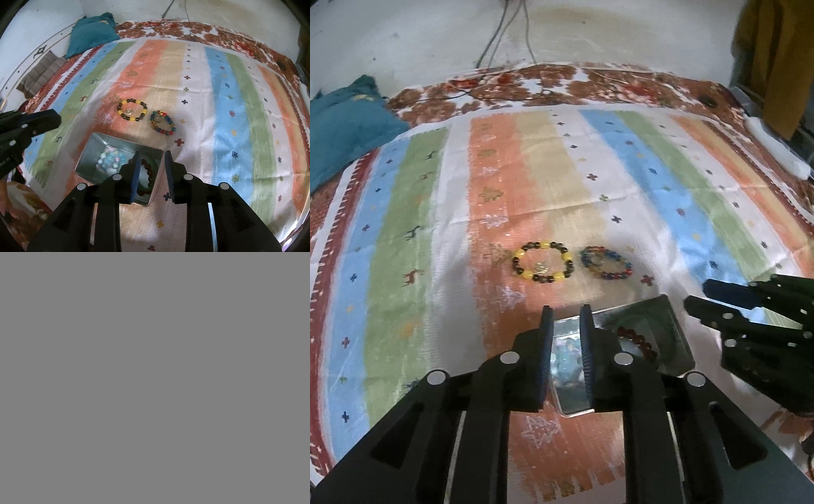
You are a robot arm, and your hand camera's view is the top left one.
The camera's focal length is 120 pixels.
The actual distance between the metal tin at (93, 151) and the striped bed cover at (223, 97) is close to 0.361 metres.
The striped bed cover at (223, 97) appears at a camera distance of 0.302 metres.
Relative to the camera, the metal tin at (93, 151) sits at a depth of 0.209 metres.
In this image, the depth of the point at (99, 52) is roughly 0.533 metres.
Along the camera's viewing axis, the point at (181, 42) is 0.510 metres out.
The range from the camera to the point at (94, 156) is 0.213 metres.
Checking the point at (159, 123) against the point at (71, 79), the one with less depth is the point at (159, 123).
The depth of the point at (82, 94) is 0.353 metres.
